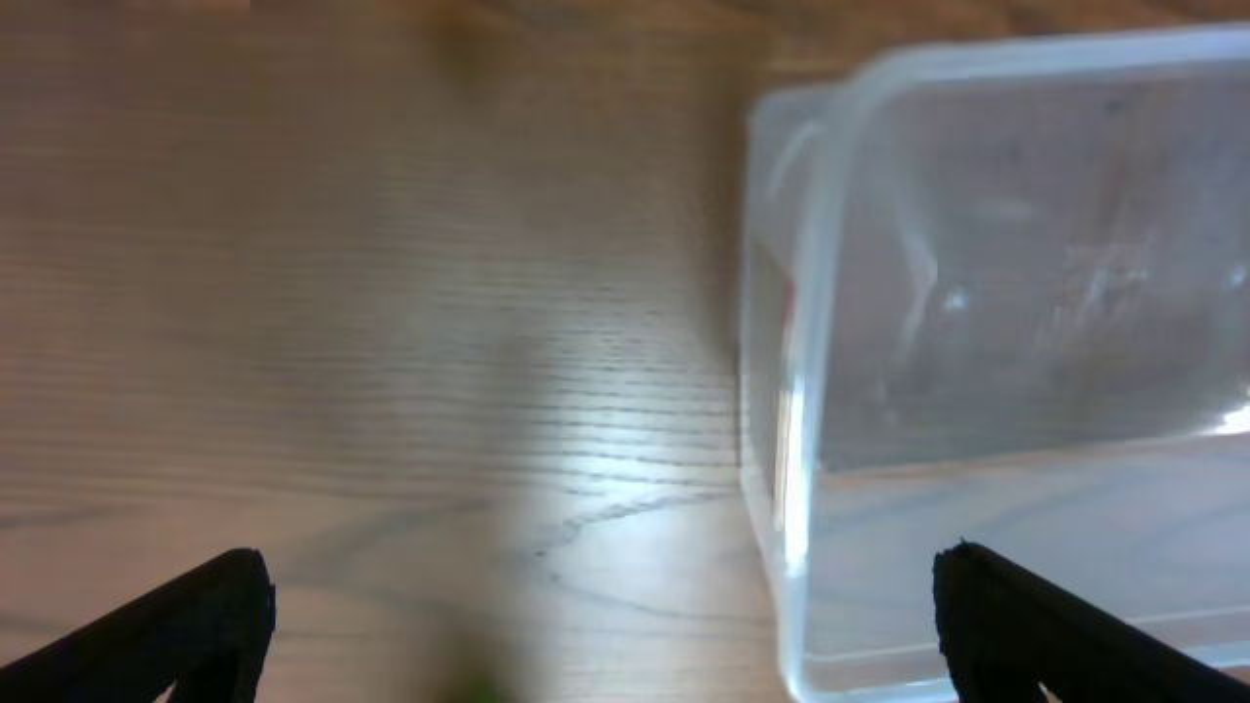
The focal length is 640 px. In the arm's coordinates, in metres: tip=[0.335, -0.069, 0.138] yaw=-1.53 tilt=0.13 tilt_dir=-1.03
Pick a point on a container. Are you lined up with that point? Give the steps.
Container: pixel (997, 252)
Where the gripper would land: (579, 288)
Gap right in the picture ≈ 0.165 m
Gap up in the picture ≈ 0.010 m
Picture right, in the arm's axes = (cos(yaw), sin(yaw)) = (cos(-1.53), sin(-1.53)) = (0.041, -0.999)
Picture up, in the arm's axes = (-sin(yaw), cos(yaw)) = (0.999, 0.041)
Move = gap right · picture right + gap up · picture up = 0.165 · (0.041, -0.999) + 0.010 · (0.999, 0.041) = (0.017, -0.164) m
Goal = tip + move = (0.335, -0.069) + (0.017, -0.164) = (0.352, -0.233) m
Length of the move = √(0.017² + (-0.164)²) = 0.165 m
Lined up (within 0.02 m)? 0.165 ≥ 0.02, so no
